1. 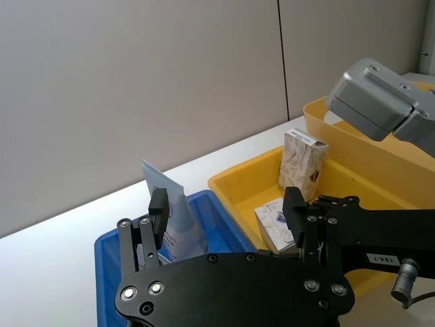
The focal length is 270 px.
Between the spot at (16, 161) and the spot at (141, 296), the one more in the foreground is the spot at (141, 296).
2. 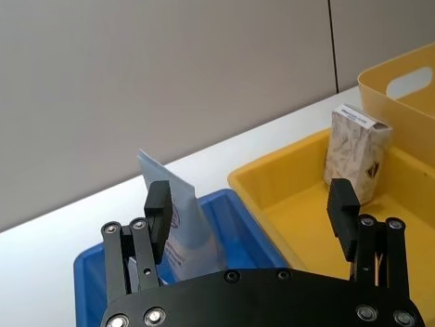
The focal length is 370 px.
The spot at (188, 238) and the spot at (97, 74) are 12.3in apart.
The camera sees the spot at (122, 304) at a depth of 4.4in.
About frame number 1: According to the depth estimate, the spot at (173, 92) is 21.2in from the camera.
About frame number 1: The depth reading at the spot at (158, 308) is 4.0in.
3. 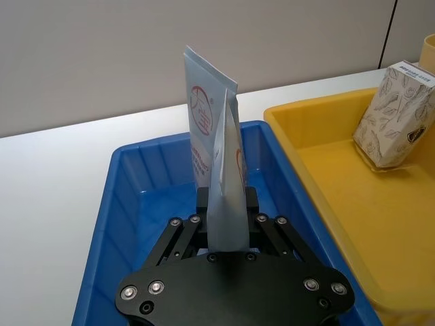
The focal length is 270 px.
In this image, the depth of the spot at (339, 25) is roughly 18.9in.
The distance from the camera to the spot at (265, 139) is 11.5in.
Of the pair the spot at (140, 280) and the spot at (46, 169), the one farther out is the spot at (46, 169).
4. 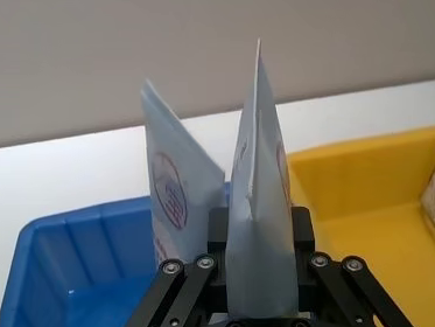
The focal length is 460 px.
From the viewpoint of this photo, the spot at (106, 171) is 17.7in away.
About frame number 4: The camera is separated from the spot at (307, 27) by 19.6in.
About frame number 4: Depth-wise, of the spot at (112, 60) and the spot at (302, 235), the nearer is the spot at (302, 235).
